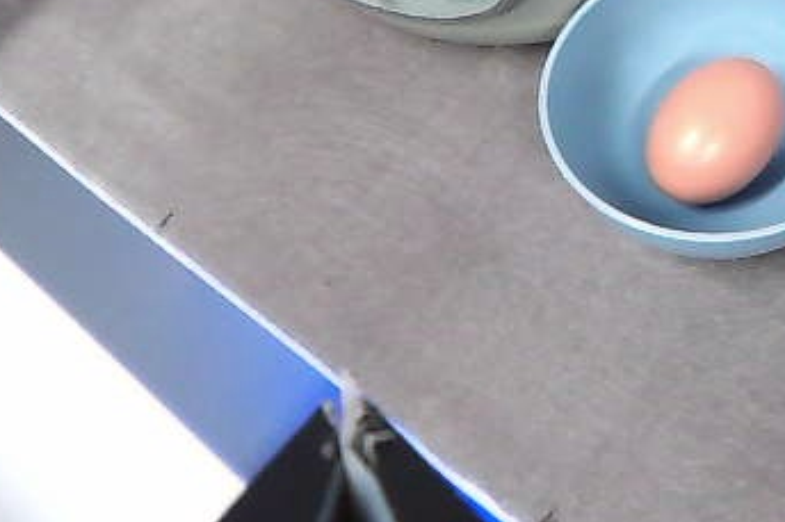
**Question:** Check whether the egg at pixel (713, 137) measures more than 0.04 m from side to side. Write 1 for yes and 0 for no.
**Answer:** 1

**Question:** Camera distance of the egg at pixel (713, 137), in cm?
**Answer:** 36.4 cm.

